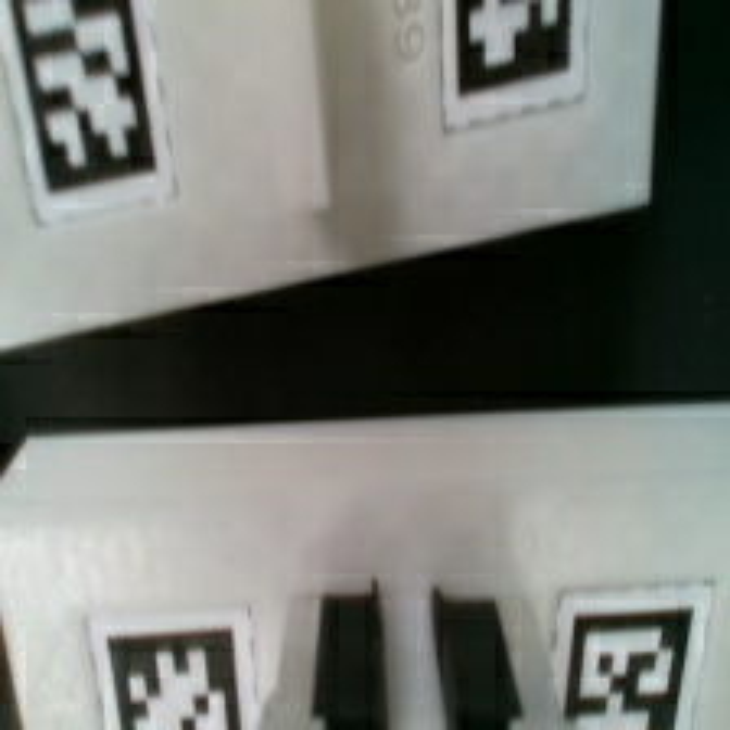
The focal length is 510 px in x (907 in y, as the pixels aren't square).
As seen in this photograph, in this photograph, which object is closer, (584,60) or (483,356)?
(584,60)

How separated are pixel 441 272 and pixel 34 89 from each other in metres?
0.075

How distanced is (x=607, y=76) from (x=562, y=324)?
3.2 centimetres

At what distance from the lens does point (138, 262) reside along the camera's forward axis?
92 millimetres

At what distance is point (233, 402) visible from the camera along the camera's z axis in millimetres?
111

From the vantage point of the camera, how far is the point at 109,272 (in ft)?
0.304

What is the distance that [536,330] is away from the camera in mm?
111

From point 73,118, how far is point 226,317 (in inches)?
1.32

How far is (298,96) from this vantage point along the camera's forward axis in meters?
0.071

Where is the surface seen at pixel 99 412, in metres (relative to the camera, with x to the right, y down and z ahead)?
(-0.058, 0.006, 0.110)

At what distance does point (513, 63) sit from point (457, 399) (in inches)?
1.66

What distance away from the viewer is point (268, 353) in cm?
10.9

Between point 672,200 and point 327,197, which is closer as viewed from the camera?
point 327,197

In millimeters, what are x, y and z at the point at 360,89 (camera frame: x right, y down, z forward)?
(-2, -26, 87)

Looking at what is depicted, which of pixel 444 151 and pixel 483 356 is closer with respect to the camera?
pixel 444 151

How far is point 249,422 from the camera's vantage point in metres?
0.112

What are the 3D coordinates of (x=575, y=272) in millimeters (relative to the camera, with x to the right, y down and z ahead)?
(43, -10, 108)

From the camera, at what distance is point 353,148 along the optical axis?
0.090m

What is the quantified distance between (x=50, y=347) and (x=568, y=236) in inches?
4.23

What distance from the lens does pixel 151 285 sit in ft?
0.307

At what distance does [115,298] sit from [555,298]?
8.7 centimetres
